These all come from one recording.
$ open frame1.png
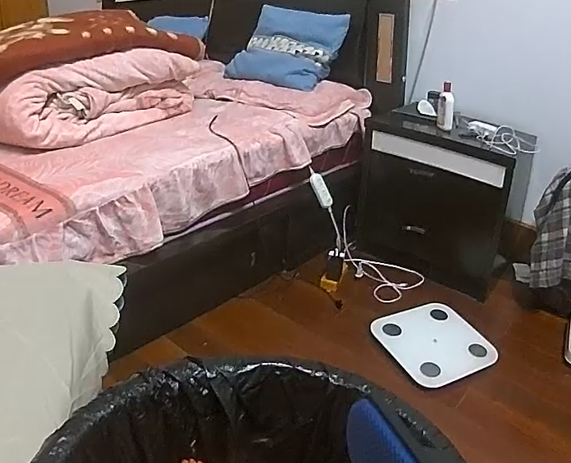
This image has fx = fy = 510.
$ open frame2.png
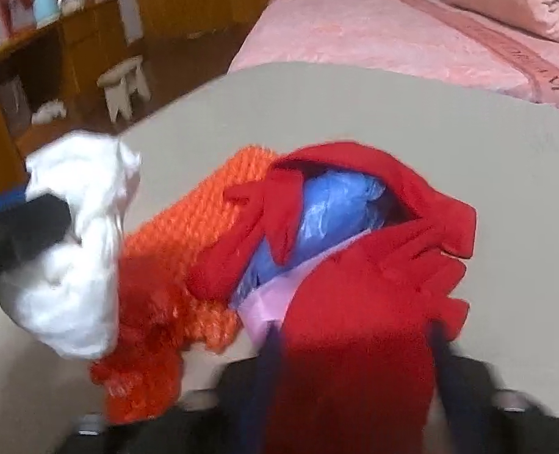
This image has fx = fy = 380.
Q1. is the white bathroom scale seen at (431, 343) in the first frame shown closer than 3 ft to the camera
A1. No

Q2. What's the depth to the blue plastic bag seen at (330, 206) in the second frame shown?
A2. About 0.5 ft from the camera.

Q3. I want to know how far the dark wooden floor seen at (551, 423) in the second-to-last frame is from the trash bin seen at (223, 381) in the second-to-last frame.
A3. About 3.3 ft apart.

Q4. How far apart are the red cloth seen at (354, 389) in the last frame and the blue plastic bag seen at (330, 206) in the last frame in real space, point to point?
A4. Approximately 0.3 ft.

